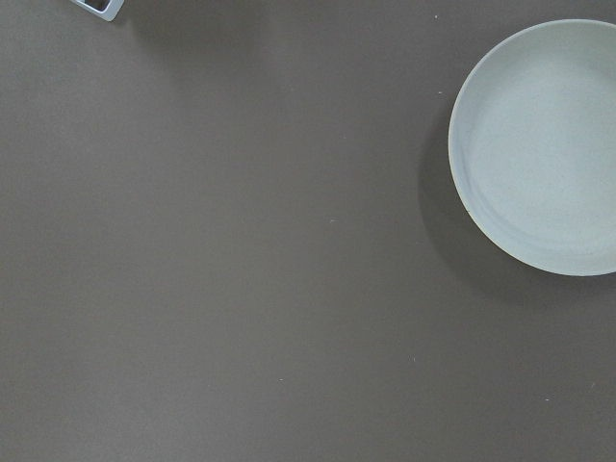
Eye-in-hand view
3D dist the spot at pixel column 545, row 372 to the spot at pixel column 52, row 447	42 centimeters
camera range to the spot at pixel column 510, row 104	37 centimeters
camera depth of the spot at pixel column 545, row 372	36 centimeters
the spot at pixel column 510, row 104 → the spot at pixel column 42, row 370 length	45 centimeters
distance camera to the spot at pixel column 52, row 447	38 centimeters
direct distance the spot at pixel column 186, row 256–the spot at pixel column 430, row 132	23 centimeters
